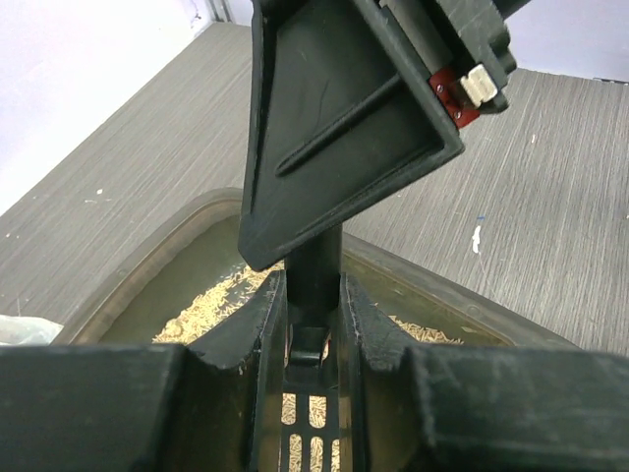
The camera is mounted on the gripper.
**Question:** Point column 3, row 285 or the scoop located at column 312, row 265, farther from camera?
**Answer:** Looking at point column 3, row 285 and the scoop located at column 312, row 265, the one further back is point column 3, row 285.

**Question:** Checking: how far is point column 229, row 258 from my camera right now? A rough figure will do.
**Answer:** Along the camera's viewing axis, point column 229, row 258 is 388 millimetres out.

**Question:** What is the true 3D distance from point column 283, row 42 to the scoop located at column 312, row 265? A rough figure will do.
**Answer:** From point column 283, row 42 to the scoop located at column 312, row 265 it is 69 millimetres.

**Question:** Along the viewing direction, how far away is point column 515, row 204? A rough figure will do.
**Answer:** Looking through the camera, point column 515, row 204 is about 385 millimetres away.

